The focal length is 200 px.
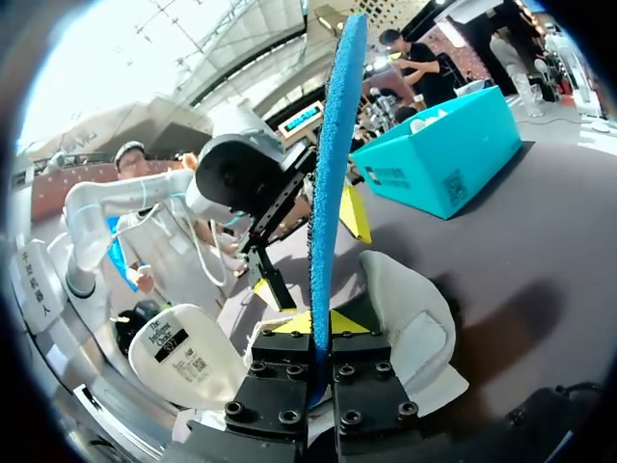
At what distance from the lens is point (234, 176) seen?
0.565 feet

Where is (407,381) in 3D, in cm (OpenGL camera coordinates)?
(4.7, -8.0, -8.4)

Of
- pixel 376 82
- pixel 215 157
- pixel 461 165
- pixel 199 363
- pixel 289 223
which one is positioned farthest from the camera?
pixel 376 82

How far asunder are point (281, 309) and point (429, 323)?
117 millimetres

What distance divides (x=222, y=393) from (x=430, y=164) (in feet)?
1.15

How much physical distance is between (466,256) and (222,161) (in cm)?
27.9

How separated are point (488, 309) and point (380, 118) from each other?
507.7cm

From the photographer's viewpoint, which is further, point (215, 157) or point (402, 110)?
point (402, 110)

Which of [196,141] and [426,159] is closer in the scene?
[426,159]

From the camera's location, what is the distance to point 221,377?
11.7 cm

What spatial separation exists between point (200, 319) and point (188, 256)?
0.90 metres

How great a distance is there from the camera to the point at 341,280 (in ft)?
1.11

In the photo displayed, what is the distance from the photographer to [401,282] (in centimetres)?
9.8

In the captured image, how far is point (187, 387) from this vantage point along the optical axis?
0.307 feet

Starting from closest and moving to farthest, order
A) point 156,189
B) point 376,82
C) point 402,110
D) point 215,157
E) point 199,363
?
point 199,363 < point 215,157 < point 156,189 < point 402,110 < point 376,82

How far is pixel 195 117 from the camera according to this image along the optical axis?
13.981 feet

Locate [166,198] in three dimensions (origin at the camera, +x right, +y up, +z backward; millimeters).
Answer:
(-507, 127, -510)

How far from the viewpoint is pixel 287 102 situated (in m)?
6.00

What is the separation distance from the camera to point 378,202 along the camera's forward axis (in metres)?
0.53

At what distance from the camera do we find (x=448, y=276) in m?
0.20

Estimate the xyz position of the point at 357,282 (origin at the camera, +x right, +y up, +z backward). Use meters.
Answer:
(0.054, -0.069, -0.306)

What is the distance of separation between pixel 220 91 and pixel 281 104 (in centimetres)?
237.7

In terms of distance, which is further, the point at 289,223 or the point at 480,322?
the point at 289,223
